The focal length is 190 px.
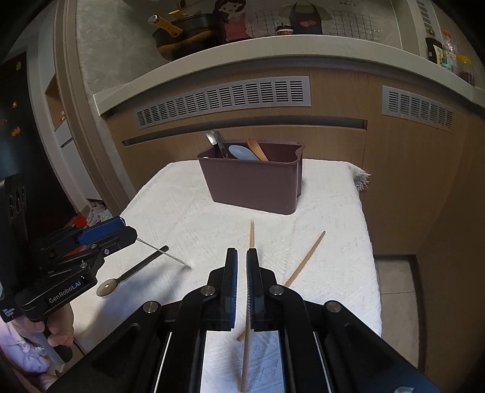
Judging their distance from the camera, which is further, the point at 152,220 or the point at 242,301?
the point at 152,220

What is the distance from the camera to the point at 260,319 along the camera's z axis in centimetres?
6.7

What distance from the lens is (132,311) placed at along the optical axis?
211mm

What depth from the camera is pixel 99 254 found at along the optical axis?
11.8 cm

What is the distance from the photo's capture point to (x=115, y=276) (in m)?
0.267

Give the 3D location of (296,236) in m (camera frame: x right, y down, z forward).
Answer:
(0.086, 0.049, 0.284)

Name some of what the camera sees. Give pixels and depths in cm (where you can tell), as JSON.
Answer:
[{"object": "wooden chopstick", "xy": [247, 305]}, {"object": "tiled floor", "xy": [396, 302]}, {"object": "thin spoon", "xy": [169, 255], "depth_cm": 29.0}]

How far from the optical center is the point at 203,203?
1.287 ft

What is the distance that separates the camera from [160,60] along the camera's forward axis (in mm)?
787

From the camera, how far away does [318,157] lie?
0.471 meters

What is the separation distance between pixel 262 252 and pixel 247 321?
0.358 feet

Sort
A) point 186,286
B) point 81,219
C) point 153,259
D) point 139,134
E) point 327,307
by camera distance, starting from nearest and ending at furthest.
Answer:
point 327,307, point 186,286, point 153,259, point 139,134, point 81,219

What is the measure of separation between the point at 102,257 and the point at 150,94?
22.39 inches

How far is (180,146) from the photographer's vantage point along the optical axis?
584 millimetres

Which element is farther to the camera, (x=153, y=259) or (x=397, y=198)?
(x=397, y=198)

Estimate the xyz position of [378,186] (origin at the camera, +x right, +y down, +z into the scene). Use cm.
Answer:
(41.4, -5.6, 45.0)

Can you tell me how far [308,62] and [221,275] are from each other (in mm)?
465

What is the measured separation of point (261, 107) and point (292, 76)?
11.6 cm
